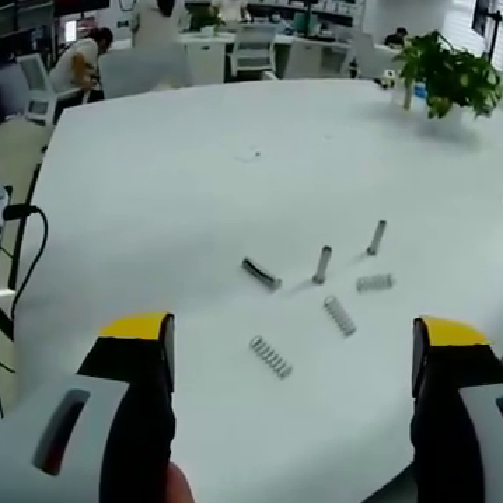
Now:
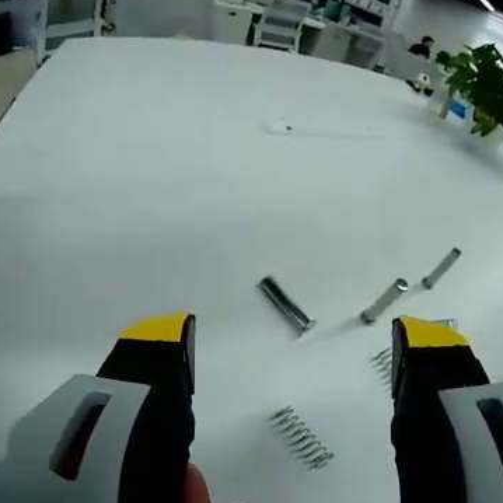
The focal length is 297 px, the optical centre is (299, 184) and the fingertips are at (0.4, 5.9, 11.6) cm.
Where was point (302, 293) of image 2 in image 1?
[272, 264]
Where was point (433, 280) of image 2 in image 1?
[375, 248]
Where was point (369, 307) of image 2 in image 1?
[316, 272]
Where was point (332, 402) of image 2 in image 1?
[294, 334]
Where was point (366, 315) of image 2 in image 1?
[316, 278]
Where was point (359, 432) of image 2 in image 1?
[315, 352]
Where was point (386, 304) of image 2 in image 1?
[325, 267]
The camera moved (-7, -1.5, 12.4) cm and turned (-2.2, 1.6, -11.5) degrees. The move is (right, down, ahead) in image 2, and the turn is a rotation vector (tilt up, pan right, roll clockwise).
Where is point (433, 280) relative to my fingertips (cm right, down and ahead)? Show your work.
Match in image 1: (375, 248)
Lens distortion: too large to triangulate
Estimated depth ≈ 29.7 cm
Right of the camera ≈ 15.0 cm
Down from the camera ≈ 10.9 cm
From the fingertips = (right, down, depth) − fingertips = (15.0, 10.9, 29.7) − (0.4, 5.9, 11.6) = (14.6, 5.0, 18.1) cm
Is that point where the fingertips would close? no
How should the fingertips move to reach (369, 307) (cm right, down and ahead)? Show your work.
Match in image 1: (316, 272)
Lens distortion: too large to triangulate
Estimated depth ≈ 24.4 cm
Right of the camera ≈ 6.2 cm
Down from the camera ≈ 11.0 cm
From the fingertips = (right, down, depth) − fingertips = (6.2, 11.0, 24.4) − (0.4, 5.9, 11.6) = (5.8, 5.1, 12.8) cm
Is that point where the fingertips would close? no
